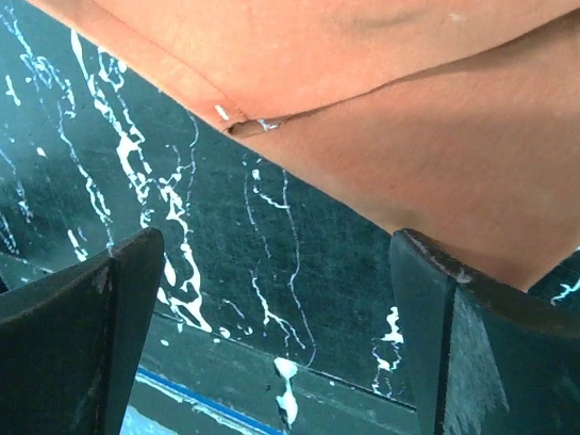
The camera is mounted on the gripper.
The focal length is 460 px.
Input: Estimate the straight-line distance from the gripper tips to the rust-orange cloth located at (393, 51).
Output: Approx. 2.7 in
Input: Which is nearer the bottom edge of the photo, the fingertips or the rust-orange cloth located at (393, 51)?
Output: The fingertips
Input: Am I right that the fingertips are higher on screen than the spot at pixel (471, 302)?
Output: Yes
